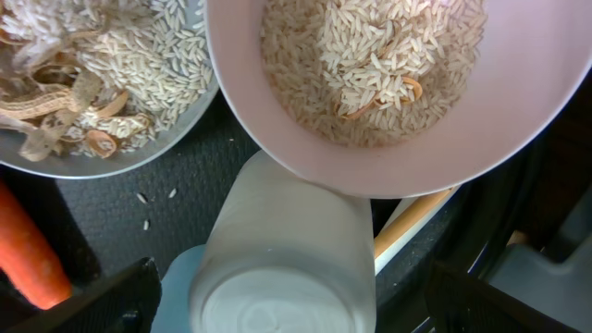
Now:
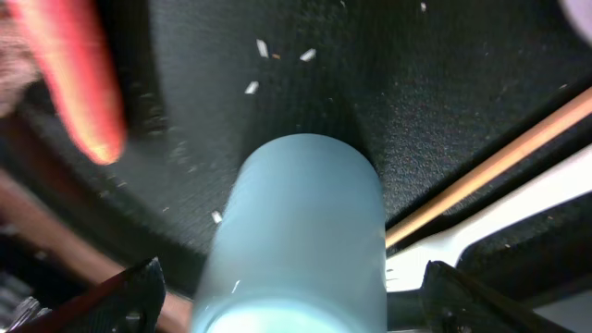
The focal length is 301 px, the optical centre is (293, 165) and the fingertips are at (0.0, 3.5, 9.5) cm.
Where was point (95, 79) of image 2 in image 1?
[31, 258]
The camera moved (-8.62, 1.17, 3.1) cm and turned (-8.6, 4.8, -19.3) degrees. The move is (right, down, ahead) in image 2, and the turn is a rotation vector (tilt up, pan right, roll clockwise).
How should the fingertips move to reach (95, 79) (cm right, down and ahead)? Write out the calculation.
Same point in image 1: (31, 258)
Lens distortion: small
Without the rotation = (31, 258) rotated by (8.6, -4.8, 19.3) degrees = (-23, 116)
Parallax in x = -23 − 95 = -118 px
Pixels from centre = -23 − 293 = -316 px
Depth = (focal length × move right − pixels from centre × move ahead) ÷ parallax = (301 × (-8.62) − (-316) × 3.1) ÷ (-118) = (-2594.62 − (-979.6)) ÷ (-118) = -1615.02 ÷ (-118) = 13.7 cm
Right of the camera = (x − centre x) × depth ÷ focal length = (95 − 293) × 13.7 ÷ 301 = -9.0 cm
Down from the camera = (y − centre y) × depth ÷ focal length = (79 − 165) × 13.7 ÷ 301 = -3.9 cm
From the fingertips = (right, down, depth) − fingertips = (-9.0, -3.9, 13.7) − (0.0, 3.5, 9.5) = (-9.0, -7.4, 4.2) cm
Is that point where the fingertips would close? no
